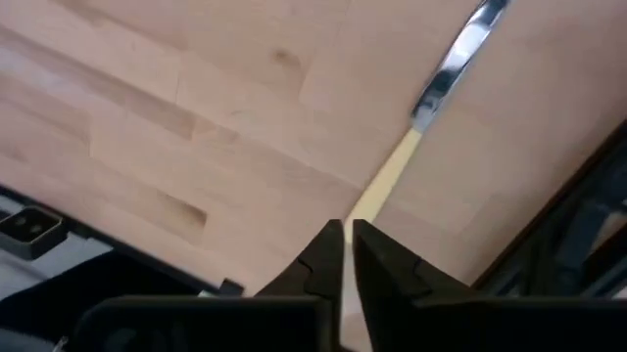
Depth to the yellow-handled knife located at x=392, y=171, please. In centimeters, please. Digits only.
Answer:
25.4
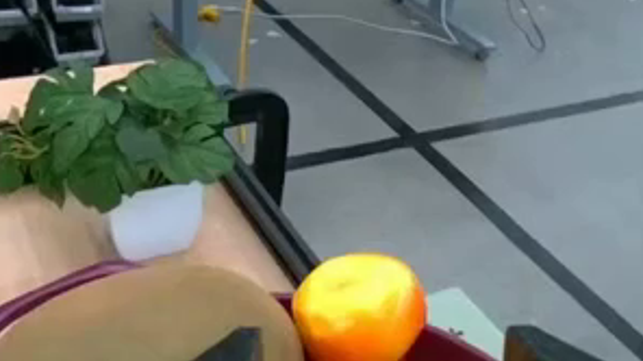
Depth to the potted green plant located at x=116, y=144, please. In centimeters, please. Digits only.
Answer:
43.3
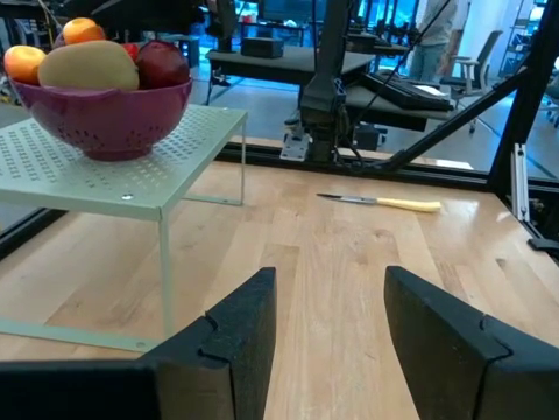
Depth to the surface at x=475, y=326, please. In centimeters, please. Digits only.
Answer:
6.8
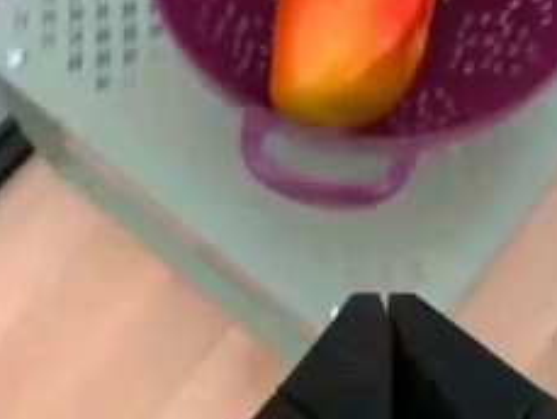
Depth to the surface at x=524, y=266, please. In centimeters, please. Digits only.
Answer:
44.2
